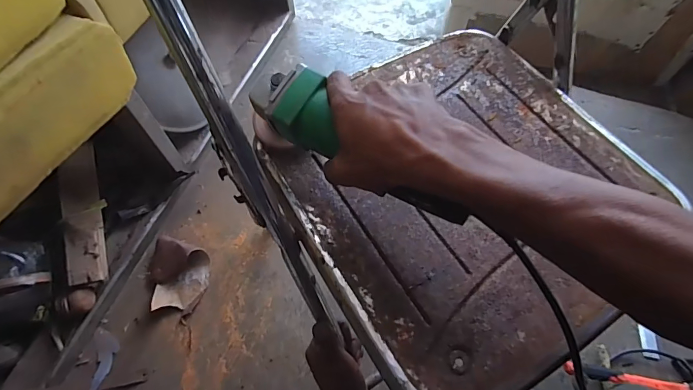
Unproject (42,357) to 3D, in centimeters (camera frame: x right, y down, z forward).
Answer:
(-52.6, 28.0, 69.1)

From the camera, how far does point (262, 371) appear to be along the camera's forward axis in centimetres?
70.1

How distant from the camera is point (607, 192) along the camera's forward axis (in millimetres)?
232

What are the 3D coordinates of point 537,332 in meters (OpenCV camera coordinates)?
(0.169, 0.121, 0.337)

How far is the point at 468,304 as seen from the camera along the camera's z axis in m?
0.352

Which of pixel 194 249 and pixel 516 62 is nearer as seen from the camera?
pixel 516 62

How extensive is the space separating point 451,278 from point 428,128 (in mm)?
164

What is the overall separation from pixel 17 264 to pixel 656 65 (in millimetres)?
1659

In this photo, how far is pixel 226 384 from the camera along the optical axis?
27.30 inches

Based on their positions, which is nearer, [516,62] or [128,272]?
[516,62]

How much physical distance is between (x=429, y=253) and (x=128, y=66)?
48.0cm

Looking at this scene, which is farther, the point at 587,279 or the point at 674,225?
the point at 587,279

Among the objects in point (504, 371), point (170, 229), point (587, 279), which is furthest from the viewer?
point (170, 229)

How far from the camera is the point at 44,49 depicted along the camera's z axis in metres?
0.438

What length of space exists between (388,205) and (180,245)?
21.08 inches

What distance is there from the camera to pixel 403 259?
0.374m

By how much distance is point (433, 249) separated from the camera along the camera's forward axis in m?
0.380

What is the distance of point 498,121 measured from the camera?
454 millimetres

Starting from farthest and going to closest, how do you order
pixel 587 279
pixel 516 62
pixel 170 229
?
pixel 170 229 → pixel 516 62 → pixel 587 279

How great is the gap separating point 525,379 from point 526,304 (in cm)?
6.3

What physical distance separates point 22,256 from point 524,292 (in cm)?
78.3

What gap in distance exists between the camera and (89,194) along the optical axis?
75.3 centimetres

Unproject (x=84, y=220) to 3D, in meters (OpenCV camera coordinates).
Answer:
(-0.481, 0.046, 0.721)
